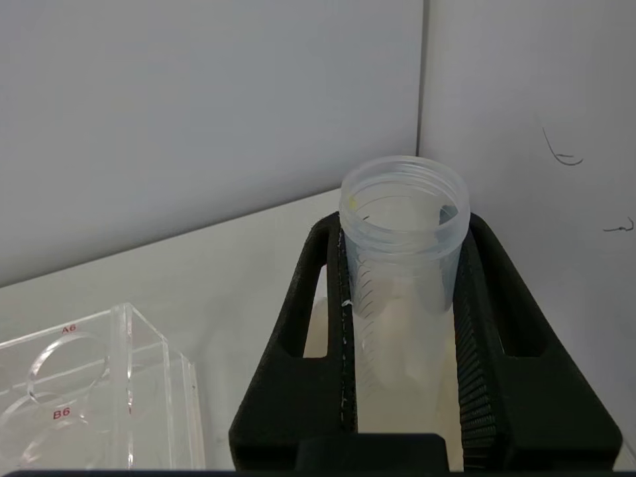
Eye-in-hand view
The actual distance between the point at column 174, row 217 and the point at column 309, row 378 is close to 10.3 in.
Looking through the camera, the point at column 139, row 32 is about 8.8 in away.
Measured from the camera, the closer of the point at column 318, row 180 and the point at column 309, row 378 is the point at column 309, row 378.
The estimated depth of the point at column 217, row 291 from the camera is 11.0 in.
